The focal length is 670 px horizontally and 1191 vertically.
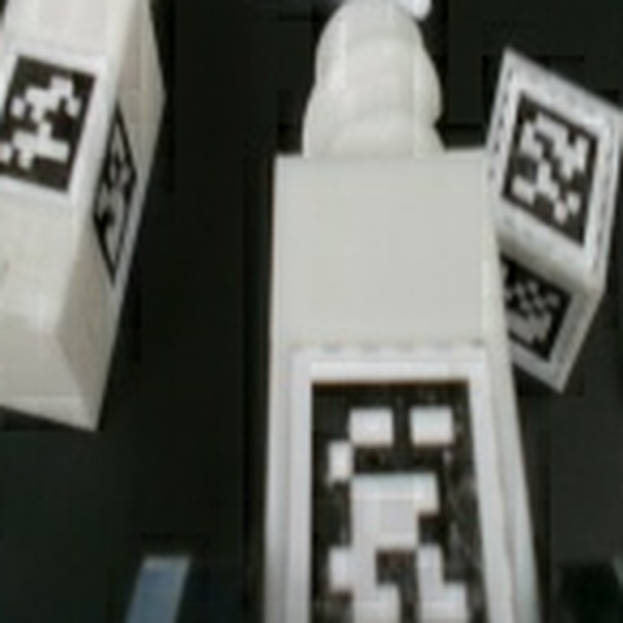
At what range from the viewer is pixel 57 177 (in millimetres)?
160

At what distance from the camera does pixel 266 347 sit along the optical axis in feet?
0.594

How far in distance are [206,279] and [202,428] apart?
0.081 feet

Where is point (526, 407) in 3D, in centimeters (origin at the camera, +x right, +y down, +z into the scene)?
(5.7, 1.4, 17.6)

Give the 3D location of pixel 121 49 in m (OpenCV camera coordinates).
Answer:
(-0.047, -0.037, 0.170)

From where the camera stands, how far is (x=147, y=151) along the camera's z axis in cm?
18.9

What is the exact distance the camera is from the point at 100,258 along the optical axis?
0.166 metres

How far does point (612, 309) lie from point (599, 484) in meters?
0.030

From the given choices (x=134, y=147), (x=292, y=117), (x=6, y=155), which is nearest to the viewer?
(x=6, y=155)

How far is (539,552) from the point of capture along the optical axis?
0.167m

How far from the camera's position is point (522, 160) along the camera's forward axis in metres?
0.162

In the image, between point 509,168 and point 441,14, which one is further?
point 441,14

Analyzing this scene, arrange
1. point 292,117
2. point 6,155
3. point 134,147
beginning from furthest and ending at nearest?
point 292,117 > point 134,147 > point 6,155

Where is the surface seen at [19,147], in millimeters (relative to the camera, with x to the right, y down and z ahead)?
(-68, -22, 162)

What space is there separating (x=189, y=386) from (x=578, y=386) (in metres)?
0.103

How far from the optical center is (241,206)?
0.634 feet

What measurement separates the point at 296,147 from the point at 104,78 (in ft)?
0.184

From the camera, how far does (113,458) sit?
17.3 centimetres

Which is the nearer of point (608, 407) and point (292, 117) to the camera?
point (608, 407)

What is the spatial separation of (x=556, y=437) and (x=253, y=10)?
4.58 inches

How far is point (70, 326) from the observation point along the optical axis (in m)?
0.153

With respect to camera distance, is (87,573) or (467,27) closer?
(87,573)
